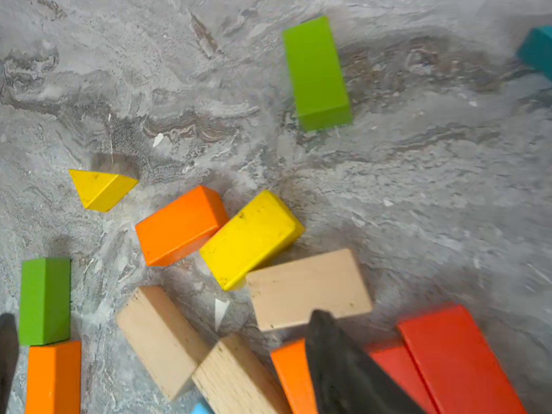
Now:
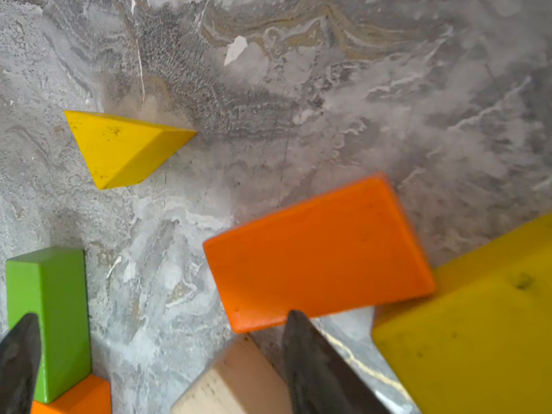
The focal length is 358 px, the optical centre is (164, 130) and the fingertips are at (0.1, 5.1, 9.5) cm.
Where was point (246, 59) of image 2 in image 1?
[162, 144]
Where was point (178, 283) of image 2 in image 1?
[125, 266]
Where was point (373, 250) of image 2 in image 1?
[198, 213]
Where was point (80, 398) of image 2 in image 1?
[63, 343]
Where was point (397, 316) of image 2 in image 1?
[207, 240]
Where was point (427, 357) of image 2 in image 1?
[215, 252]
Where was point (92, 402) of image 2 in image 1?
[70, 348]
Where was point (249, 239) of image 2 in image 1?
[154, 219]
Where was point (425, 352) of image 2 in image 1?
[215, 250]
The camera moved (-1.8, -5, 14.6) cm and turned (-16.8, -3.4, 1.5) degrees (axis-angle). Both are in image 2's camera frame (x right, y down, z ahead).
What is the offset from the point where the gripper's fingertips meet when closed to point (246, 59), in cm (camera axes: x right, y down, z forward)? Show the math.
Same point in image 1: (162, 144)
Lens distortion: small
Corrected for the turn = (162, 144) rotated by (16.8, 3.4, -1.5) degrees = (183, 37)
Parallax in x = 183 - 246 = -63 px
Pixels from centre = 183 - 164 = 19 px
Depth = (focal length · move right - pixels from centre · move ahead) / parallax = (358 · (-1.8) - 19 · 14.6) / (-63) = (-644.4 - 277.4) / (-63) = -921.8 / (-63) = 14.6 cm
Right of the camera ≈ 3.3 cm
Down from the camera ≈ -2.7 cm
Offset = (right, down, depth) - fingertips = (3.3, -2.7, 14.6) - (0.1, 5.1, 9.5) = (3.2, -7.8, 5.1) cm
Between the fingers? no
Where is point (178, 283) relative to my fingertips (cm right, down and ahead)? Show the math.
Same point in image 1: (125, 266)
Lens distortion: small
Corrected for the turn = (125, 266) rotated by (16.8, 3.4, -1.5) degrees = (150, 155)
Parallax in y = 155 - 283 = -128 px
Pixels from centre = 155 - 130 = 25 px
Depth = (focal length · move down - pixels from centre · move ahead) / parallax = (358 · (-5) - 25 · 14.6) / (-128) = (-1790 - 365) / (-128) = -2155 / (-128) = 16.8 cm
Right of the camera ≈ 0.7 cm
Down from the camera ≈ 6.8 cm
Offset = (right, down, depth) - fingertips = (0.7, 6.8, 16.8) - (0.1, 5.1, 9.5) = (0.6, 1.7, 7.3) cm
Between the fingers? no
